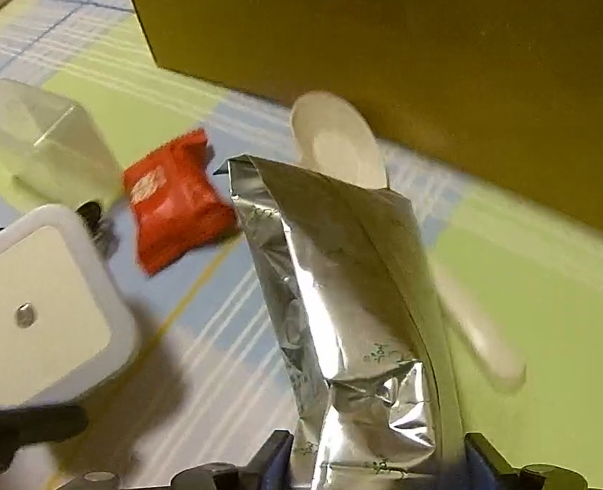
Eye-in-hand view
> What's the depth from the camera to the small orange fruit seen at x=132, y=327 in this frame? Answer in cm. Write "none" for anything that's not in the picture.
none
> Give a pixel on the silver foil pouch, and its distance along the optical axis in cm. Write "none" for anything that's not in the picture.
x=348, y=335, 11.3 centimetres
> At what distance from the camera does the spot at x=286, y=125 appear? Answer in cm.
Estimated at 27.6 centimetres.
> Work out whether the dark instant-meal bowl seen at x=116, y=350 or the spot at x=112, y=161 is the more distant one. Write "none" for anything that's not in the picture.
none
